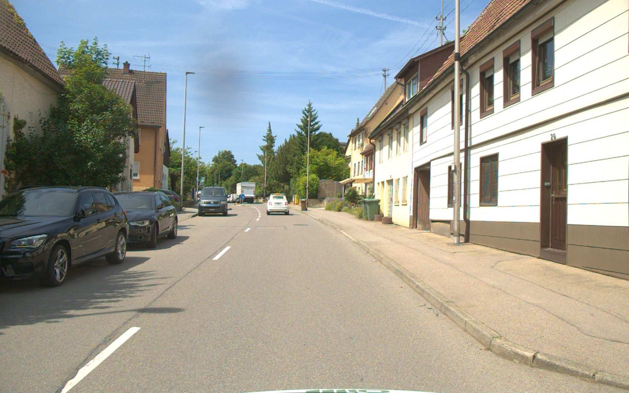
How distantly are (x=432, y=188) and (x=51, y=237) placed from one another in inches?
515

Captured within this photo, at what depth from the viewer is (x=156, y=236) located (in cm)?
1401

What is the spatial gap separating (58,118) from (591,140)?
19147mm

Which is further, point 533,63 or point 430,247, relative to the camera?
point 430,247

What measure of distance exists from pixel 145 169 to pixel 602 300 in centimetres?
4410

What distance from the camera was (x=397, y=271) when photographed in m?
10.4

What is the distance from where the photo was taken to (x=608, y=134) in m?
8.78

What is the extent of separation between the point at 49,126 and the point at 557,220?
57.8 feet

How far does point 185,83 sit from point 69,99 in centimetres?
1813

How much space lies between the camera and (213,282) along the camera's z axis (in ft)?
29.9

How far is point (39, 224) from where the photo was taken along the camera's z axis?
27.0 ft

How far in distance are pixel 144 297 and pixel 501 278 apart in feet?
18.4

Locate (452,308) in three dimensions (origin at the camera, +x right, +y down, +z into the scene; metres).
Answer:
(1.72, 1.41, 6.81)

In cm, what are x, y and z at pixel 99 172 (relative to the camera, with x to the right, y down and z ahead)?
(-847, -78, 2032)

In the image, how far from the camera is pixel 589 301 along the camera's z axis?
6827mm

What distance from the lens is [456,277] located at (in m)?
8.97

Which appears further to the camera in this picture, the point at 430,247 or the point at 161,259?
the point at 430,247

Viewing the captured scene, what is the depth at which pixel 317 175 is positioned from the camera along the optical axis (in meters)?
61.8

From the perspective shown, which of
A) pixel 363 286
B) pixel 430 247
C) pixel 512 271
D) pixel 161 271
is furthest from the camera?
pixel 430 247

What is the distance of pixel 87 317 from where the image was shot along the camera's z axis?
21.1ft

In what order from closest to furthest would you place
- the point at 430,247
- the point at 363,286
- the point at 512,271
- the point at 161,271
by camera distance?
1. the point at 363,286
2. the point at 512,271
3. the point at 161,271
4. the point at 430,247

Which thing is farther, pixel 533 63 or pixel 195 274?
pixel 533 63

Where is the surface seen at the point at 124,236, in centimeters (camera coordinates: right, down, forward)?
(-421, 89, 1141)
